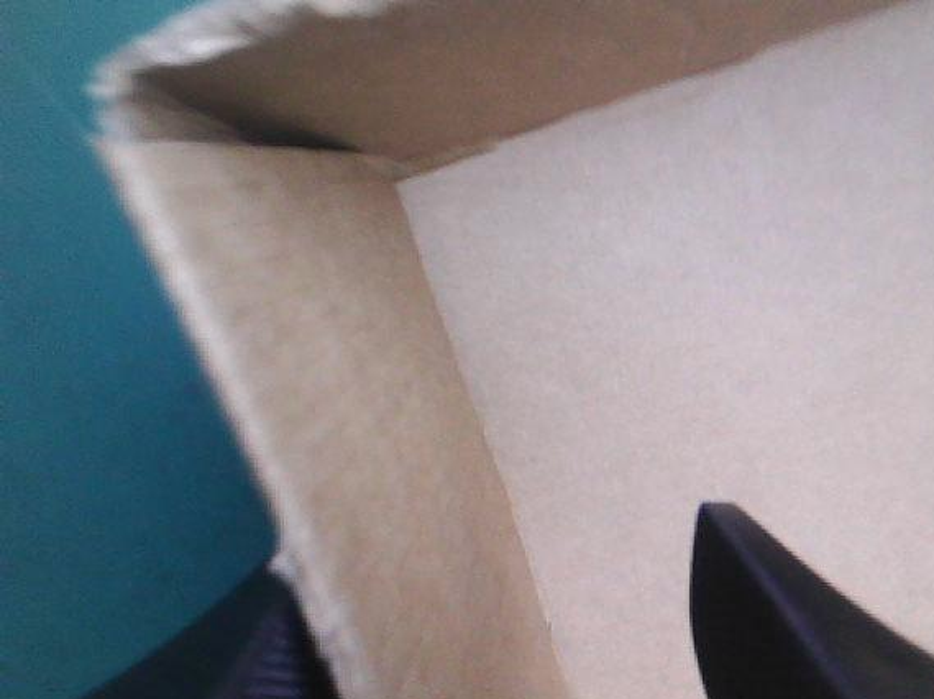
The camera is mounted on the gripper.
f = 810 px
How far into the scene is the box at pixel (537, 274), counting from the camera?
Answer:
Roughly 181 millimeters.
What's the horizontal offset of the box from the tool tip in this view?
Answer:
Right 3 millimeters.
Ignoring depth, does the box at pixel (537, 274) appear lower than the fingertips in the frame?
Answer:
No.
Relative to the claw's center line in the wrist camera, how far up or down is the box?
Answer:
Up 24 millimeters.
